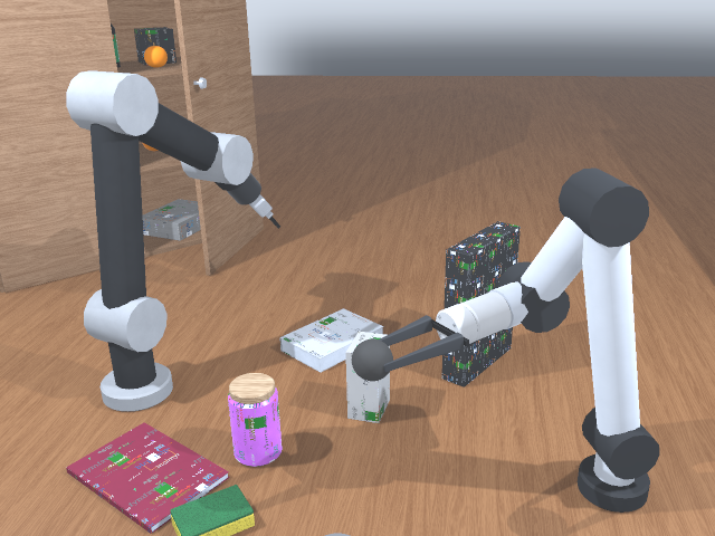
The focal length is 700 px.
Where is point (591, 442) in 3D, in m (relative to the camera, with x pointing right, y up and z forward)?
(0.367, -0.274, 1.094)

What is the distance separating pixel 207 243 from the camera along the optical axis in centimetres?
190.3

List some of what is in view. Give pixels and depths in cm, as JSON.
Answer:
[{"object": "sponge", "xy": [213, 515], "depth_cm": 104.8}, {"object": "box", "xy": [474, 279], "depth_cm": 132.6}, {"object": "jar", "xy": [255, 419], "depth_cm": 115.0}, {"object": "ball", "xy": [371, 360], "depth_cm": 92.1}]

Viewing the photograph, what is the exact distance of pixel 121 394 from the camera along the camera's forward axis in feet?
4.41

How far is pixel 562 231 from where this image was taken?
0.95m

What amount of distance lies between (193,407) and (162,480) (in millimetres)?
227

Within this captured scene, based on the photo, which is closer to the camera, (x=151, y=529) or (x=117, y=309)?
(x=151, y=529)

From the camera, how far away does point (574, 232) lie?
933mm

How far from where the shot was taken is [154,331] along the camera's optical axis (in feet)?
4.39

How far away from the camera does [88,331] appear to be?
4.375 ft

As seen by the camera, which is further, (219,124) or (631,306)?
(219,124)

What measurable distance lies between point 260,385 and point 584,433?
1.744 feet

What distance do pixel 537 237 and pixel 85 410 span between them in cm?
140.8

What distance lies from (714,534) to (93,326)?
1102 millimetres

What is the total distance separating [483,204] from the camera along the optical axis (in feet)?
8.11

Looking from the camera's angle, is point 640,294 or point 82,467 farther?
point 640,294

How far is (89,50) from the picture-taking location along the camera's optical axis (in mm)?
1799

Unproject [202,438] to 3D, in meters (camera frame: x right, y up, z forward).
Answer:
(-0.282, -0.310, 1.270)
